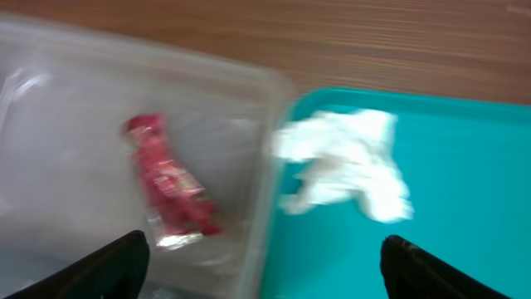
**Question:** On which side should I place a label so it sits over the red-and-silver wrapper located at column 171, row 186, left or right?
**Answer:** left

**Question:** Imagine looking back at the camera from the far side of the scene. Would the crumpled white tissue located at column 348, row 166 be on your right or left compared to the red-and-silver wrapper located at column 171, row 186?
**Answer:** left

